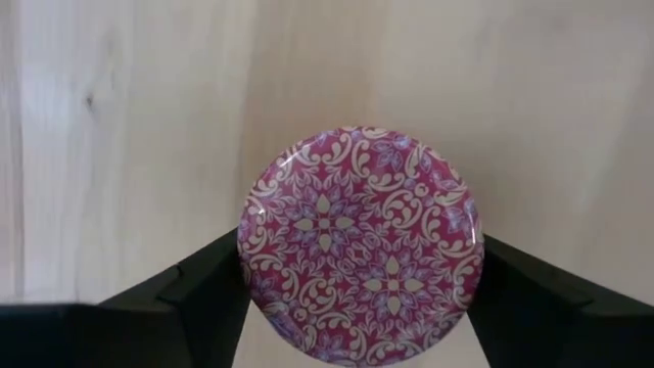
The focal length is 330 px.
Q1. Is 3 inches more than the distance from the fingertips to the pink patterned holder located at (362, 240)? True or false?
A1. true

